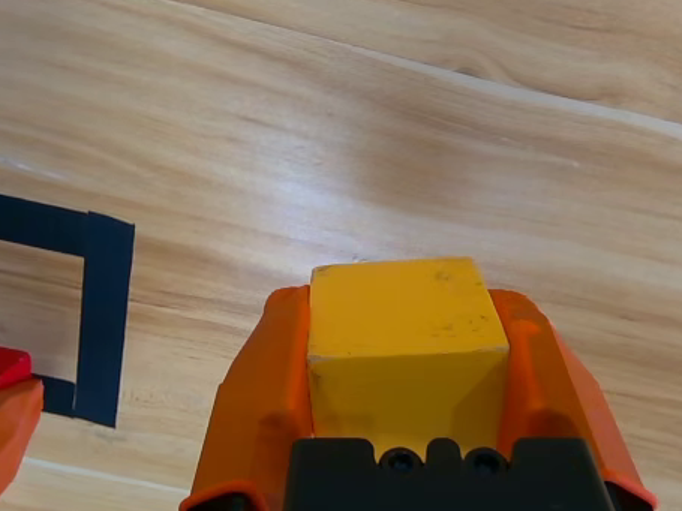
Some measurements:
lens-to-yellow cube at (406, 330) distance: 0.117 m
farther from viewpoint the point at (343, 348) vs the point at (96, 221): the point at (96, 221)
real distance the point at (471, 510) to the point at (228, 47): 0.195 m
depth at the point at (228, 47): 0.222 m
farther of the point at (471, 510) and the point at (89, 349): the point at (89, 349)
